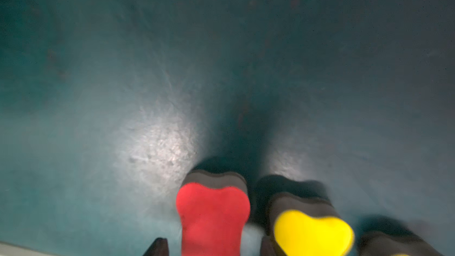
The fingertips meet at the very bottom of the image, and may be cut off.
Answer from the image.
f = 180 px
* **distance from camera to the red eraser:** 10 centimetres
